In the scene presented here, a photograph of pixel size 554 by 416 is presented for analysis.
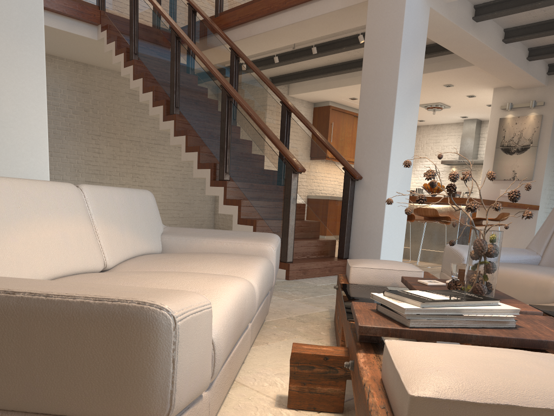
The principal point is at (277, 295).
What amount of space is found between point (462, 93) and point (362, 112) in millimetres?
4578

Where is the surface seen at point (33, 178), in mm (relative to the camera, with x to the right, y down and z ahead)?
(-1280, -618, 2483)

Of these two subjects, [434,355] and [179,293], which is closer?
[434,355]

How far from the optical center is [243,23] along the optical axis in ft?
20.7

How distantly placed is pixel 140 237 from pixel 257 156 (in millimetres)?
2524

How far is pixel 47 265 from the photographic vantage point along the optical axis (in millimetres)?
1653

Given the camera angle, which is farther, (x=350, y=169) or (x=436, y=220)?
(x=436, y=220)

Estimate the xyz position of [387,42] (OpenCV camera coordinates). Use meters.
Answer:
(1.08, -2.49, 4.64)

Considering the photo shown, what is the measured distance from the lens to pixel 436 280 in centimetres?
227

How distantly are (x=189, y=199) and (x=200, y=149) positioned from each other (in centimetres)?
479

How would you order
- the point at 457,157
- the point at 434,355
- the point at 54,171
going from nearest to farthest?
the point at 434,355 → the point at 54,171 → the point at 457,157

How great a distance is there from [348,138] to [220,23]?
4326 mm

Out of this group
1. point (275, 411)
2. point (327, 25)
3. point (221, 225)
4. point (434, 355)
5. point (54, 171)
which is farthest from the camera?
point (221, 225)

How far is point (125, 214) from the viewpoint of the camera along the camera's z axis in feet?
7.87

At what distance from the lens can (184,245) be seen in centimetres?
283

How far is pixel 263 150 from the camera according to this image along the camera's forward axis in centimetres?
466

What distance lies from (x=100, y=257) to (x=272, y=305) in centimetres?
153

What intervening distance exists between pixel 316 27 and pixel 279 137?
1.47 meters

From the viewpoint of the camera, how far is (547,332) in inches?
56.0

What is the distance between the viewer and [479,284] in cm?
185

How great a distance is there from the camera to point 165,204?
379 inches

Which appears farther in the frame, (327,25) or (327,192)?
(327,25)

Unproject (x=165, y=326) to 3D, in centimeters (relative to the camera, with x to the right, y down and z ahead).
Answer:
(-21, 6, 91)
